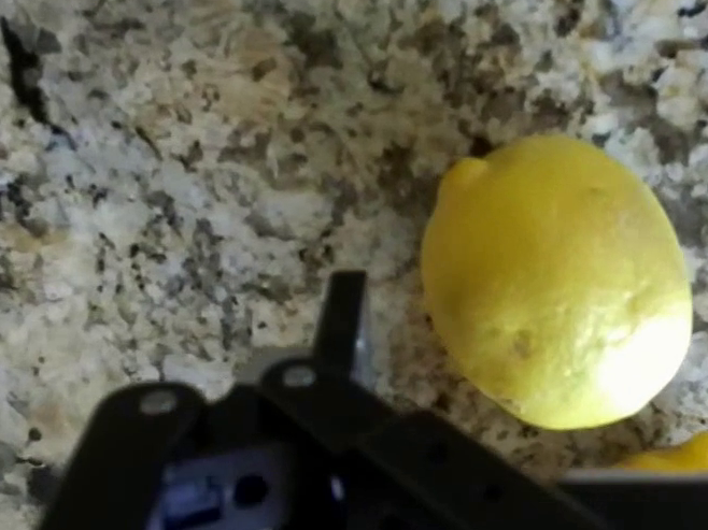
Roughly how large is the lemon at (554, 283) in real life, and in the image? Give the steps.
Actual size ≈ 6.3 cm
Edges: (507, 146), (604, 424)
Size in pixels = √((604 - 507)² + (424 - 146)²) = 294 px
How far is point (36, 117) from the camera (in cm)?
21.1
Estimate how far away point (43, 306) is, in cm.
22.7
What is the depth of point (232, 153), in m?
0.209
